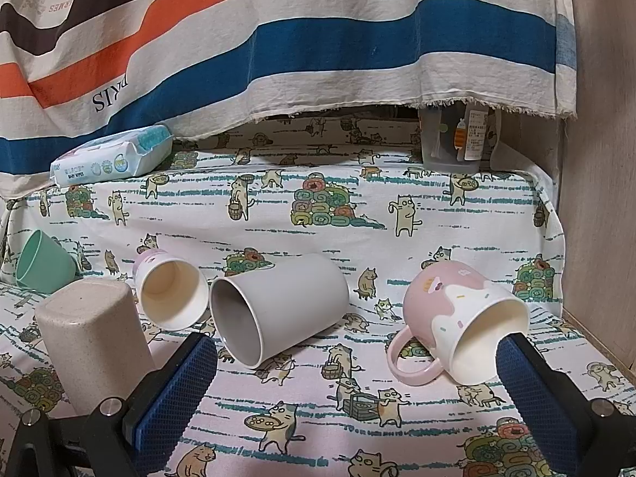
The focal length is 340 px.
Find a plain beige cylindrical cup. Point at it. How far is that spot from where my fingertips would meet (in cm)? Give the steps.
Where the fingertips would meet: at (360, 330), depth ≈ 12.9 cm
Plain beige cylindrical cup: at (264, 311), depth ≈ 24.3 cm
Forward = object depth - fingertip depth = 24.3 - 12.9 = 11.4 cm
Right of the fingertips ≈ -7.1 cm
Down from the fingertips ≈ 1.9 cm
Distance = √(forward² + right² + down²) = √(11.4² + (-7.1)² + 1.9²) = 13.6 cm
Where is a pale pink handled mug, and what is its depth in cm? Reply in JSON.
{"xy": [459, 313], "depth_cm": 23.4}
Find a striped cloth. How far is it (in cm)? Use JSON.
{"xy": [200, 3], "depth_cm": 34.0}
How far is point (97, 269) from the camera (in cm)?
41.6
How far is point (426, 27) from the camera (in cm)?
29.1
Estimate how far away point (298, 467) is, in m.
0.169
